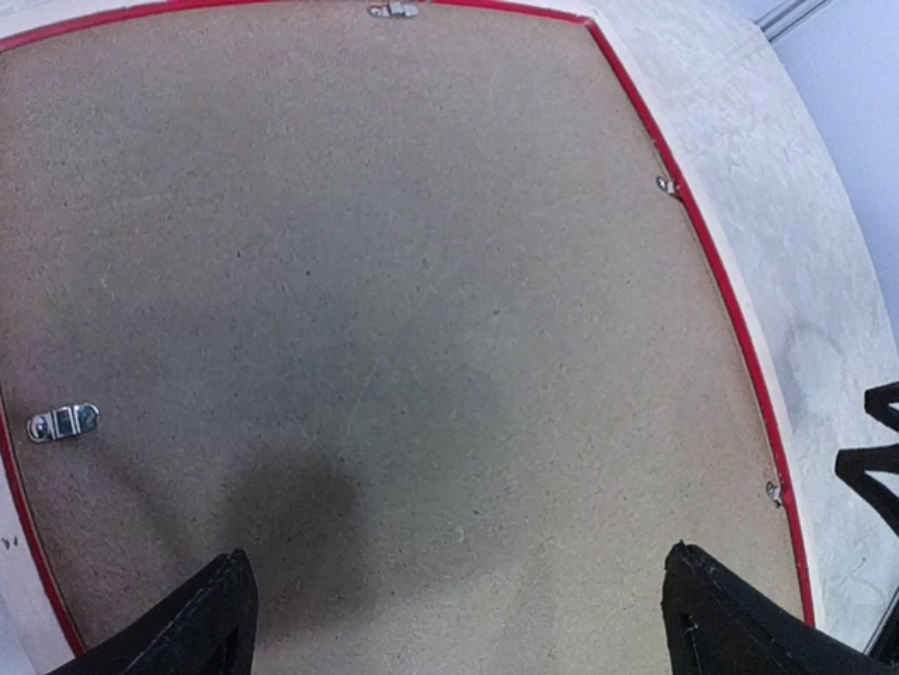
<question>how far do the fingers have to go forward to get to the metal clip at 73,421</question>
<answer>I'd say 0.024 meters.</answer>
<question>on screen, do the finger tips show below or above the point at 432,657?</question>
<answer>The finger tips appear above the point at 432,657 in the image.</answer>
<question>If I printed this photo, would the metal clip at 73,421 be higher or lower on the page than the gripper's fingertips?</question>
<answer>In the photo, the metal clip at 73,421 appears higher than the gripper's fingertips.</answer>
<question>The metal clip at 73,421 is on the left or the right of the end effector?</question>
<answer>My answer: left.</answer>
